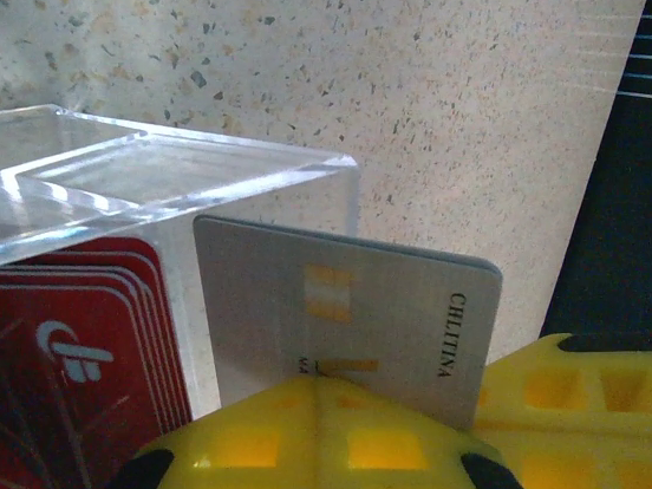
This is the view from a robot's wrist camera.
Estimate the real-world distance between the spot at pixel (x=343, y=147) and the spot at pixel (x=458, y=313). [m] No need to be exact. 0.11 meters
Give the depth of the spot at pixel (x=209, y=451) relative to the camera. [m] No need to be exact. 0.06 meters
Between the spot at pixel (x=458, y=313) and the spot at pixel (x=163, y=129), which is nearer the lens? The spot at pixel (x=458, y=313)
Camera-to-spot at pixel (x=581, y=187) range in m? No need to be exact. 0.49 meters
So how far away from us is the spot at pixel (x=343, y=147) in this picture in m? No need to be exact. 0.17 meters
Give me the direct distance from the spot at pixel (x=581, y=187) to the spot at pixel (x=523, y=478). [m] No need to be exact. 0.49 meters
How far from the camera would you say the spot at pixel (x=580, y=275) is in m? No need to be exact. 0.57 meters
